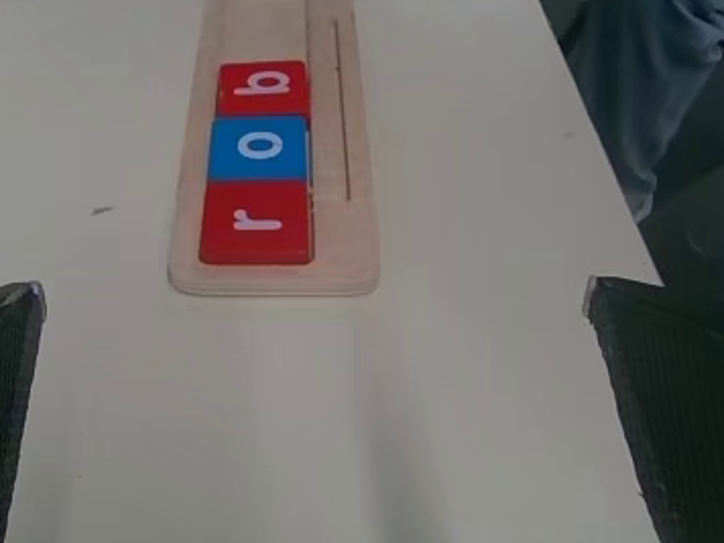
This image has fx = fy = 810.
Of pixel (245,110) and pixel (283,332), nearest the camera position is pixel (283,332).
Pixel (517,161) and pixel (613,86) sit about 31 in from each other.
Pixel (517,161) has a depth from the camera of 10 in.
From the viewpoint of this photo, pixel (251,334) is 8 in away.
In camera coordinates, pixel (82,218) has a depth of 9 in.
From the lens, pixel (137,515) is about 7 in away.
